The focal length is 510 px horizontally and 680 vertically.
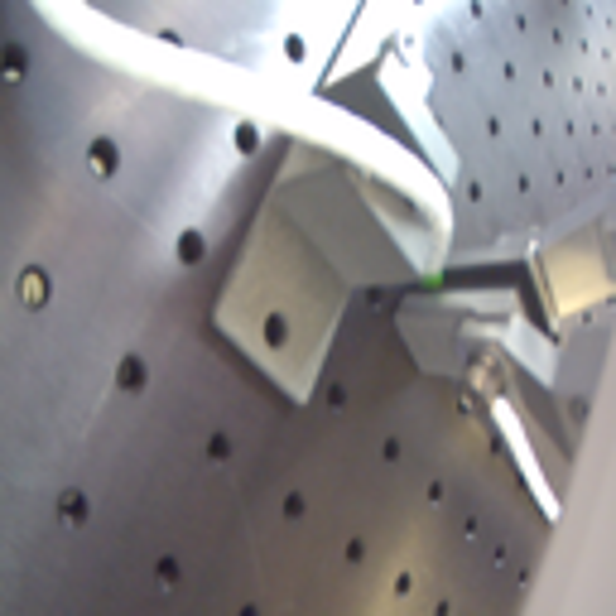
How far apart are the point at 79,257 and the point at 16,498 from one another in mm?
38

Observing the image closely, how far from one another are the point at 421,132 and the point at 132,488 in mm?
86

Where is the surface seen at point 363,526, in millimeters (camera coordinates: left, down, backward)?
(-14, 46, -138)

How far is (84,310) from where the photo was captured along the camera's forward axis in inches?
3.72

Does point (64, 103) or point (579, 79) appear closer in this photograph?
point (64, 103)

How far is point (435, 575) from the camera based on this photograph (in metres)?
0.16

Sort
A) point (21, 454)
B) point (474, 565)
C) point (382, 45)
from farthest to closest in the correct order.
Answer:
1. point (474, 565)
2. point (382, 45)
3. point (21, 454)

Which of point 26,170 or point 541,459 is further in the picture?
point 541,459

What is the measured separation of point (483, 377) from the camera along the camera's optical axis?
0.11 m

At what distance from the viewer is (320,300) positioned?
0.12 m

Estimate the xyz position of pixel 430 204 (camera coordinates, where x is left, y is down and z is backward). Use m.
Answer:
(-0.023, -0.015, -0.095)

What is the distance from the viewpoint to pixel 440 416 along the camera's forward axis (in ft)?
0.51

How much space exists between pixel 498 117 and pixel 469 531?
4.56 inches

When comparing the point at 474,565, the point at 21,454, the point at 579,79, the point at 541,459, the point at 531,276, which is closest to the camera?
the point at 21,454

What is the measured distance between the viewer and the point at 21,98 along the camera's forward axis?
0.09 metres

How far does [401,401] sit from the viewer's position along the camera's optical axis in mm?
146

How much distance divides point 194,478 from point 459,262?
7.8 centimetres

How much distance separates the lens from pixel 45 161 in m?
0.09

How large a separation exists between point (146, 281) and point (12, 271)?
28 millimetres

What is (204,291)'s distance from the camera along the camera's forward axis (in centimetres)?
11.0

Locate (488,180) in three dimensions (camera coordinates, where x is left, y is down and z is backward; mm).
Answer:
(-63, -35, -172)

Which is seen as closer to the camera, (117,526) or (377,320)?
(117,526)

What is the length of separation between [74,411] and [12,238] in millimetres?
29
